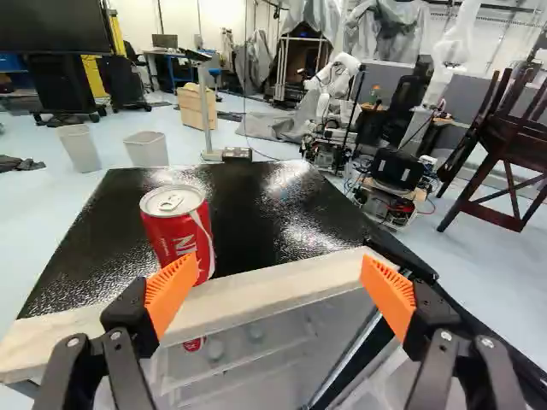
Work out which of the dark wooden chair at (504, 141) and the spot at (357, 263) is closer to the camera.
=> The spot at (357, 263).
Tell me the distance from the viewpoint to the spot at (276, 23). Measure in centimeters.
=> 726.2 cm.
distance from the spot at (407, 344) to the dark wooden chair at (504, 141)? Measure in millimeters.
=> 1884 mm.
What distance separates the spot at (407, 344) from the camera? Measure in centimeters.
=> 11.6 cm.
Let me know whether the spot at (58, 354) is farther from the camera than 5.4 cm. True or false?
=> True.
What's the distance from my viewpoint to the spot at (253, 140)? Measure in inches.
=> 125.3 in.
